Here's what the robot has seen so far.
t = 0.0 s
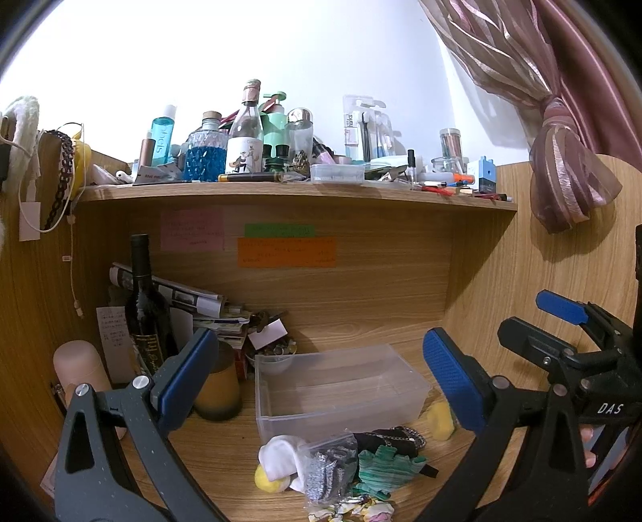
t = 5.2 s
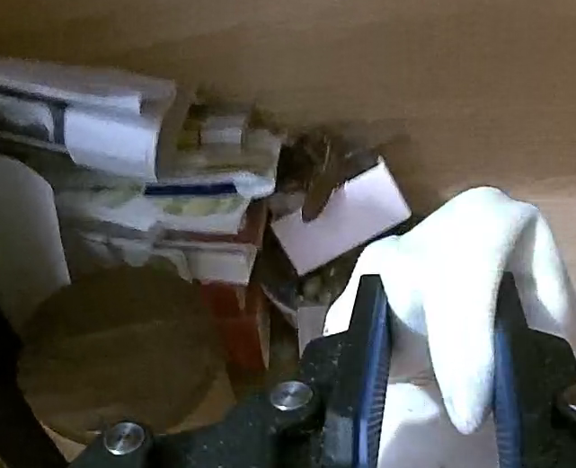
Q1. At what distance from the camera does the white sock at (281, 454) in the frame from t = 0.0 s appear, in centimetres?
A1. I'd say 20.0 cm.

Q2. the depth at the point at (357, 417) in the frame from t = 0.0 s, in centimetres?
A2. Depth: 28.2 cm.

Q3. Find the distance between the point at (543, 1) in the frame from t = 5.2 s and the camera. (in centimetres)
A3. The depth is 28.7 cm.

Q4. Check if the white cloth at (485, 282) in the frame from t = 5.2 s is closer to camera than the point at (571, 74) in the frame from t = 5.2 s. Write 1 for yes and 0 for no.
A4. 1

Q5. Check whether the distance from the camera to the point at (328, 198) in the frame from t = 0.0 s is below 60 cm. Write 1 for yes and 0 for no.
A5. 1

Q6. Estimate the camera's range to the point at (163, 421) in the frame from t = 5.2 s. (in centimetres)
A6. 18.4 cm, roughly.

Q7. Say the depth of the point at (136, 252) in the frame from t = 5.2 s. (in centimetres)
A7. 25.0 cm from the camera.

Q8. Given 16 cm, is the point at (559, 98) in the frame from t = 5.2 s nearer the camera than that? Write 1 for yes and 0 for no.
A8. 0

